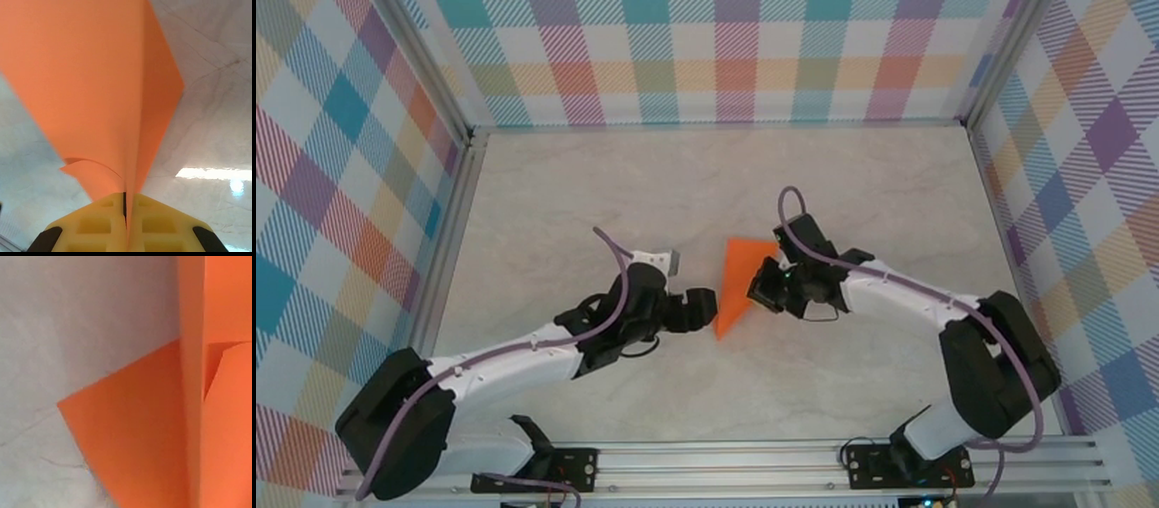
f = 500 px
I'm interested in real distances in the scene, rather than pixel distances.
A straight line from pixel (186, 260) to pixel (217, 471) would be 0.07 metres long.
Measured in 3D, the distance from pixel (134, 464) to pixel (40, 367) is 0.05 metres.
As for pixel (217, 471) and pixel (120, 308), the farther away is pixel (120, 308).
From the lens, pixel (83, 491) is about 0.19 metres away.
Along the camera's viewing axis, pixel (65, 471) is 0.19 metres out.
Comparing how far pixel (186, 260) and pixel (40, 367) are from the camera, the nearer is pixel (186, 260).
The distance between the lens and pixel (134, 464) is 0.20 metres.
The distance of pixel (83, 491) from pixel (65, 471) is about 0.01 metres.
